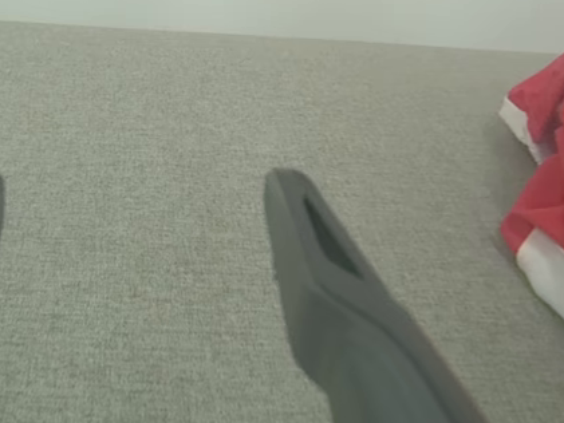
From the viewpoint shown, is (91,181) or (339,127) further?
(339,127)

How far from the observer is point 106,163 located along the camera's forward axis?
293 mm

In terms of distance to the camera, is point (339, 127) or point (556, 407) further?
point (339, 127)

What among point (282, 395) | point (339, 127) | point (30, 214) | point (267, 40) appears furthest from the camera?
point (267, 40)

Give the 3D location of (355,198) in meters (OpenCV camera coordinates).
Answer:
(0.031, -0.006, 0.304)

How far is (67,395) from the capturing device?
204 mm

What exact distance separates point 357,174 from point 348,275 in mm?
228

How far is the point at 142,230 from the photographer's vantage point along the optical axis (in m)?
0.263

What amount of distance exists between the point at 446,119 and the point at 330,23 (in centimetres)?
30.6

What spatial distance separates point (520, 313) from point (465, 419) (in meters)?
0.206

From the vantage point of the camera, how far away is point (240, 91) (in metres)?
0.373

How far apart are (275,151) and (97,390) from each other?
0.510 feet

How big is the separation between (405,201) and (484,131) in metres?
0.094

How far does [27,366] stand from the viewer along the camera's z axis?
0.207 meters

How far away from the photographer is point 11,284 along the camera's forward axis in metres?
0.229

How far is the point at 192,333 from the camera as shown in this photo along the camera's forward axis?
0.755 feet

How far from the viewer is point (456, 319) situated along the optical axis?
261 mm

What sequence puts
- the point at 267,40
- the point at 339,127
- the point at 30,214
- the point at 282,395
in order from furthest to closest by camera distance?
the point at 267,40 → the point at 339,127 → the point at 30,214 → the point at 282,395

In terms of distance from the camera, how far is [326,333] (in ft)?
0.299

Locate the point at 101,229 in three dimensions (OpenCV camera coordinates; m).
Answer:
(-0.073, 0.008, 0.260)

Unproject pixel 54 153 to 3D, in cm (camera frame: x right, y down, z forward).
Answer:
(-10.6, -2.7, 29.4)

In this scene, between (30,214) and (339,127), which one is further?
(339,127)

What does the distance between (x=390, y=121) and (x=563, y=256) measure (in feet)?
0.414
